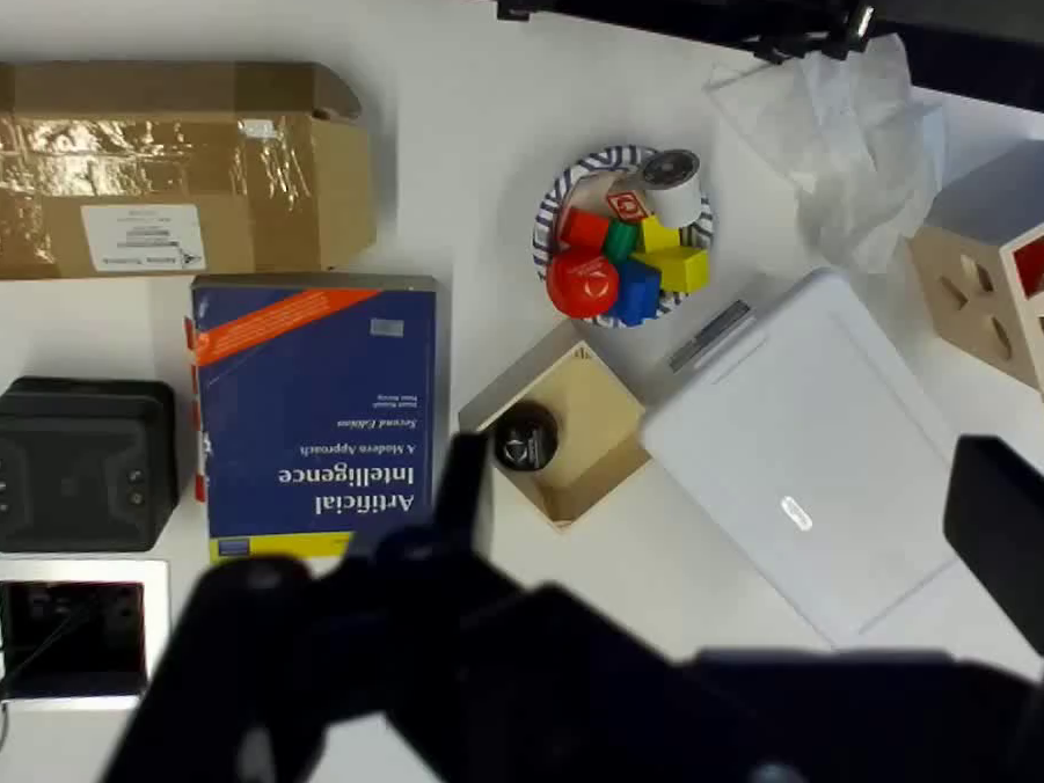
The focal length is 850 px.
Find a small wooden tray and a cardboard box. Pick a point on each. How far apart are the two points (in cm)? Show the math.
Small wooden tray: pixel (600, 417), depth ~ 78.2 cm
Cardboard box: pixel (148, 180), depth ~ 59.5 cm
Gap in the image plane ~ 37.0 cm
Depth gap = 78.2 - 59.5 = 18.7 cm
Straight-line distance = sqrt(gap in the image plane**2 + depth gap**2) = sqrt(37.0**2 + 18.7**2) = 41.5 cm
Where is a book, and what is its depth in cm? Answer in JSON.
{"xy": [315, 412], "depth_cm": 69.5}
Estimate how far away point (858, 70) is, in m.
0.706
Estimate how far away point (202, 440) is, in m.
0.690
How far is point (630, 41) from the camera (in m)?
0.678
